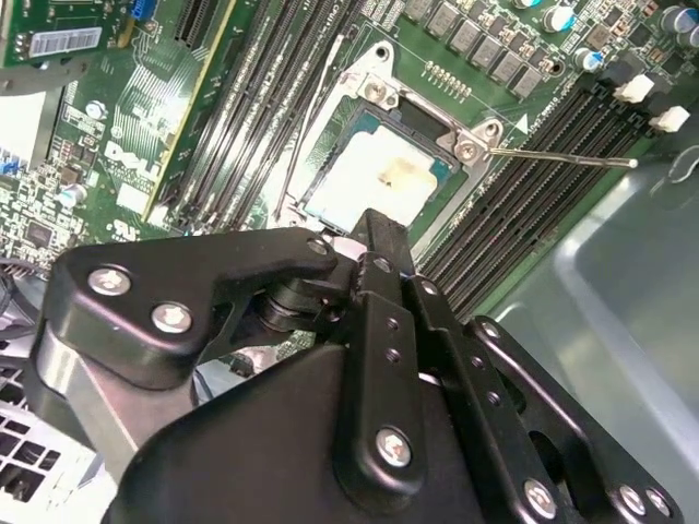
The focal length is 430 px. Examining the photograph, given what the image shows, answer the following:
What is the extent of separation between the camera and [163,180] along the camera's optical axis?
17.2 centimetres

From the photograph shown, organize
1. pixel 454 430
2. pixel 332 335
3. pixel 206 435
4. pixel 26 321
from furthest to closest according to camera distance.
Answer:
pixel 26 321 > pixel 332 335 > pixel 454 430 > pixel 206 435

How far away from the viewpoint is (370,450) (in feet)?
0.195

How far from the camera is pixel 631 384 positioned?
14.8 cm

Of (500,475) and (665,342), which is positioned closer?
(500,475)

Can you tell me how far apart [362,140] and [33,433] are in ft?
0.784

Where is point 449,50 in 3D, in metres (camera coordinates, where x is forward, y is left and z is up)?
(0.171, -0.040, 0.083)

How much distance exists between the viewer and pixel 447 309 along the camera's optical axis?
122 millimetres

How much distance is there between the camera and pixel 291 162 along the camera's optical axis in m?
0.195

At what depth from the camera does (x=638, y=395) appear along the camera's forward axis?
5.64 inches

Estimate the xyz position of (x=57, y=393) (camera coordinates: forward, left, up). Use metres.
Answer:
(0.072, 0.049, -0.023)

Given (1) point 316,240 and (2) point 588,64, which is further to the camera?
(2) point 588,64

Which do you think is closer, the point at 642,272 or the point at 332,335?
the point at 332,335

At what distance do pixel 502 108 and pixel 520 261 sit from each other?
0.076 m

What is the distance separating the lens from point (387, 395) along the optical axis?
7.1 centimetres

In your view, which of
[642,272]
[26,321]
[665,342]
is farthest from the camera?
[26,321]

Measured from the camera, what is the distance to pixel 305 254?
0.352ft

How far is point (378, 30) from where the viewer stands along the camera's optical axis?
0.169 metres

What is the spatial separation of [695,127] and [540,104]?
62mm

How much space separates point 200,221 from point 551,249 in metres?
0.172

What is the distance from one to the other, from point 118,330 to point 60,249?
0.665 ft

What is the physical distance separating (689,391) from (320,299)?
0.382 ft

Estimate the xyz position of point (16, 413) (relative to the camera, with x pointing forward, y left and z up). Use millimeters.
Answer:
(240, 186, -86)
